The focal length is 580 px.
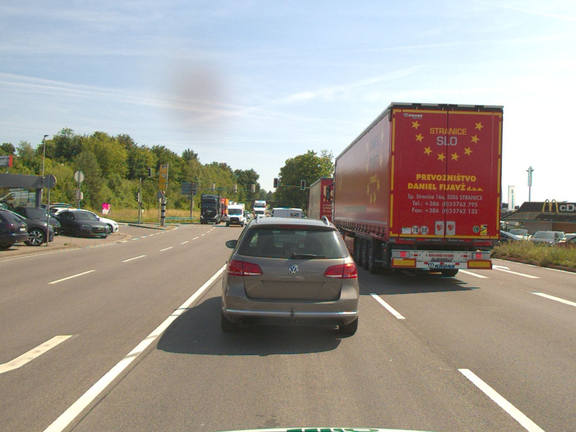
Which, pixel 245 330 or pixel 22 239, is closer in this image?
pixel 245 330

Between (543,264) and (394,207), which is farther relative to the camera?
(543,264)

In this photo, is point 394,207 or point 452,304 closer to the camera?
point 452,304

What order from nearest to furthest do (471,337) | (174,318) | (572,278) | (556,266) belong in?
(471,337) → (174,318) → (572,278) → (556,266)

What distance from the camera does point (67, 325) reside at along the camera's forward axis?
8.11 m

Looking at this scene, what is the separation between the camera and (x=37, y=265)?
677 inches

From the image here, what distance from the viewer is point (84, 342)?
7025 millimetres

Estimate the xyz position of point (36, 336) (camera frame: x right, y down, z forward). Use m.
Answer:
(-3.21, 1.46, 7.51)

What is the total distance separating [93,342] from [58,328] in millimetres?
1260

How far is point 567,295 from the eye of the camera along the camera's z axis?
1181cm

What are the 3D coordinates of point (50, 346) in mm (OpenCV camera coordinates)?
(-2759, 1449, 6850)

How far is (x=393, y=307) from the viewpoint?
387 inches

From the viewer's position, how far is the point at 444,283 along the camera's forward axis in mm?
13631

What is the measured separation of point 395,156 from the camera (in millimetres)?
12583

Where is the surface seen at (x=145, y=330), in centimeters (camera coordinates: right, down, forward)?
(-187, 143, 769)

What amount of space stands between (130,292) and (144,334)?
4.09m

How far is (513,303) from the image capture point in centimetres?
1059

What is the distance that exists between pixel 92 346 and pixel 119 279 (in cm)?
724

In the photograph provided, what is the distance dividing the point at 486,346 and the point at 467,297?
15.0 ft

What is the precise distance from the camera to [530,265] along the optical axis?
1960 centimetres

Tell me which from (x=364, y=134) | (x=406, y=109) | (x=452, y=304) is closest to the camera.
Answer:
(x=452, y=304)

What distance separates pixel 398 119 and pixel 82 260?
37.9ft

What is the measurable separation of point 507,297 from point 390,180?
3.49 meters
